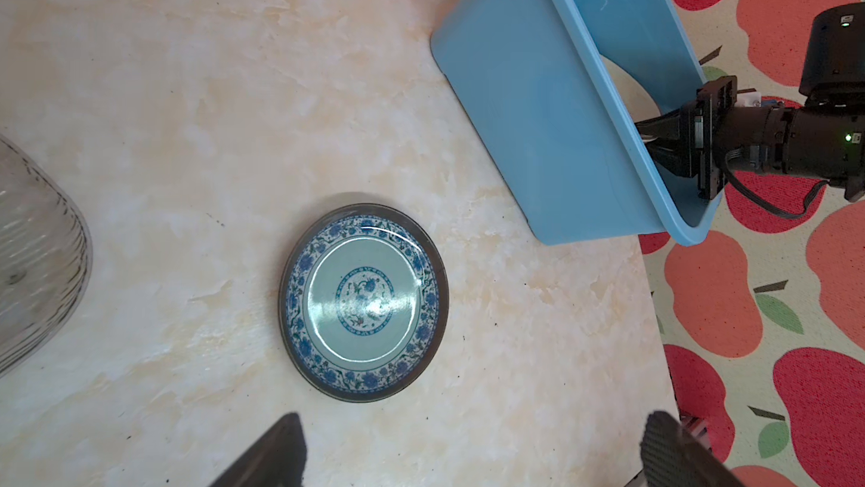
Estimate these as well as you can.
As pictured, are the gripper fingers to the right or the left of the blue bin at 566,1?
left
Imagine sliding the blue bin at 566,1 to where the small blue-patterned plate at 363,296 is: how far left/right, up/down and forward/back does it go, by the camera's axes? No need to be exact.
left 17 cm, down 23 cm, forward 3 cm
